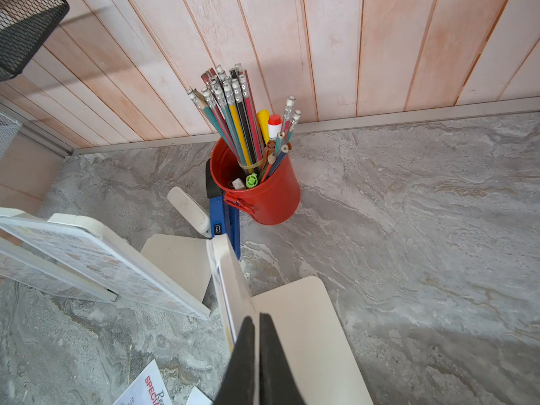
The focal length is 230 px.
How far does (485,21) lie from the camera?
0.26m

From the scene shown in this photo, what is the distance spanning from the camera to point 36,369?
1.249ft

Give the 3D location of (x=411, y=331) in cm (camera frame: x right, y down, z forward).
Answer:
(15.4, 13.2, 25.8)

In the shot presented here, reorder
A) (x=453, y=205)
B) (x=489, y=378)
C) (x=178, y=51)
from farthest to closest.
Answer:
(x=178, y=51), (x=453, y=205), (x=489, y=378)

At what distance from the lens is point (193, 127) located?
0.48 m

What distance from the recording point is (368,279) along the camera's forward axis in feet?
0.94

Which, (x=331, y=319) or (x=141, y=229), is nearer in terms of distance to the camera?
(x=331, y=319)

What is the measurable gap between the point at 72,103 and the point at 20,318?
17.04 inches

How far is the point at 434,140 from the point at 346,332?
0.27 metres

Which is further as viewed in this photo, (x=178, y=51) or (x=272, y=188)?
(x=178, y=51)

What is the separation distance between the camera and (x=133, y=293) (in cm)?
31.3

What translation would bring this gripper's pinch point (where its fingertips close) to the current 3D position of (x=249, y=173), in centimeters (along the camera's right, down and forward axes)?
(-2.4, -8.5, 20.3)

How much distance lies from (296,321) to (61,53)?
0.55 m

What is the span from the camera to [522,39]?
0.27m

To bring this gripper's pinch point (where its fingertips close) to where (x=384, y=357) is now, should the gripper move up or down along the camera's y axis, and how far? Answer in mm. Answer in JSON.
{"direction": "down", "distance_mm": 109}

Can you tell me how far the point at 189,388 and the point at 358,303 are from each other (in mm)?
247

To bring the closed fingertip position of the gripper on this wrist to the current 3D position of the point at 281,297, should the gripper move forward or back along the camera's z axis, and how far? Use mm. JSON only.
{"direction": "forward", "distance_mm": 210}

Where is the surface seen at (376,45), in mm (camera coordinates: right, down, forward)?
(137, -190, 297)

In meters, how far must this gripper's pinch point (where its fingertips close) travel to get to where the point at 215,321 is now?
0.27

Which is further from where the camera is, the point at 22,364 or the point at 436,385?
the point at 22,364

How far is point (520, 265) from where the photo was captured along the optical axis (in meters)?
0.25

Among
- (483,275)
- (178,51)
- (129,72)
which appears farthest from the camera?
(129,72)

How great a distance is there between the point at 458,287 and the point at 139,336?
17.19 inches

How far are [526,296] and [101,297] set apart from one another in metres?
0.55

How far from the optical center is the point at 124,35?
0.33 meters

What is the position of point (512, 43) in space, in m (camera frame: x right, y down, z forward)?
(0.280, -0.172, 0.276)

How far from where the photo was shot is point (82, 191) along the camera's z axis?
0.53 metres
